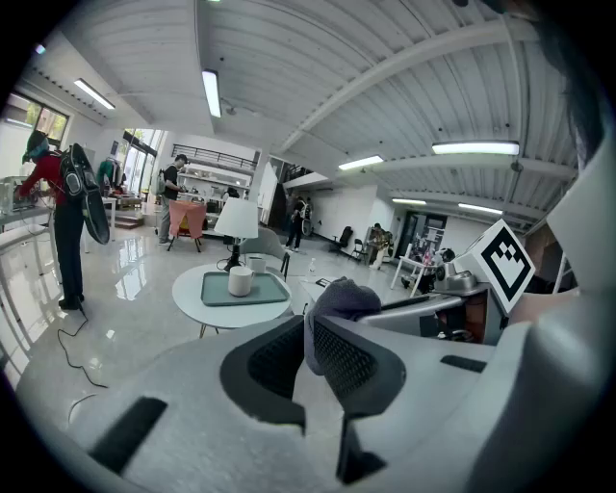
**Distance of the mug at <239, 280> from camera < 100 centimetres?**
Yes

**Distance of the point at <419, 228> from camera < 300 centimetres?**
No

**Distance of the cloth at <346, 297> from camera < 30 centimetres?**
Yes

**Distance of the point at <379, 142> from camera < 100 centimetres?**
No

